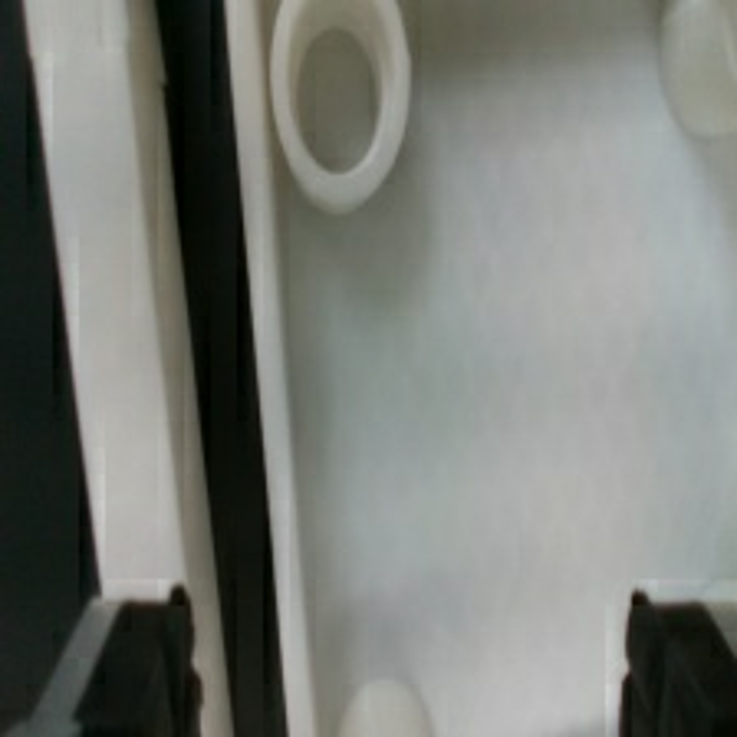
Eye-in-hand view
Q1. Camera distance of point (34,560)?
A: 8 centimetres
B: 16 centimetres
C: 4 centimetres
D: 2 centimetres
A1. B

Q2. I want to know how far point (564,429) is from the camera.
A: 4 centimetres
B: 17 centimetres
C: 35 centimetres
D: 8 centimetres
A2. B

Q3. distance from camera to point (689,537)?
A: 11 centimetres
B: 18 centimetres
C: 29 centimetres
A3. B

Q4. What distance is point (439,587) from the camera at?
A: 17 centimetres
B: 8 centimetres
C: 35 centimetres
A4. A

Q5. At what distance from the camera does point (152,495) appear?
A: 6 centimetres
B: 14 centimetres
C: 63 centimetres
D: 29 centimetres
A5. B

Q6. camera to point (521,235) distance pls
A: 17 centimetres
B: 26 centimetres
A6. A

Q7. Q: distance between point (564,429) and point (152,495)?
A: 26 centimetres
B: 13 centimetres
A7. B

